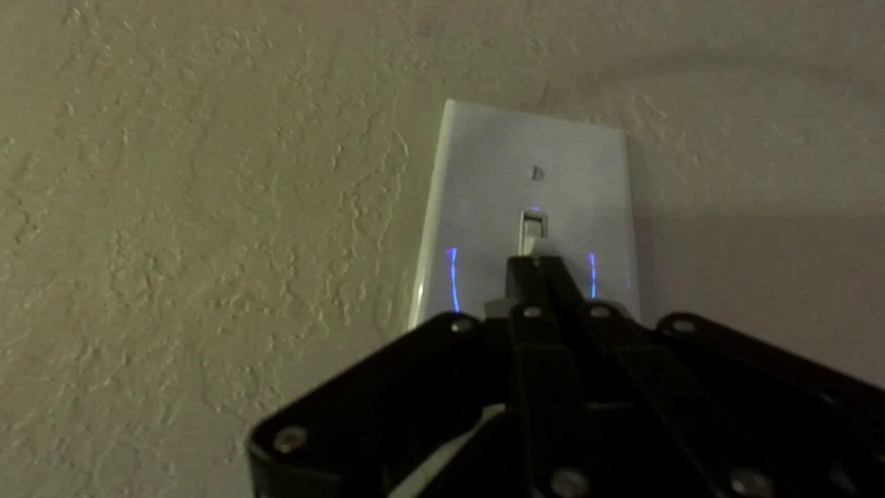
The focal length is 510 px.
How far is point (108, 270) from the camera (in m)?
0.17
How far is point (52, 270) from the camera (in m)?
0.17
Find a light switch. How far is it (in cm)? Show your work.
Position in the image: (534, 193)
Edges: (425, 213), (632, 206)
Span in the image = sqrt((632 - 425)^2 + (213 - 206)^2) = 207 px
True span ≈ 8.2 cm
Distance from the camera = focal length * true span / span in the image = 510 * 8.2 / 207 = 20.2 cm
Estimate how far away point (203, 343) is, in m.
0.16
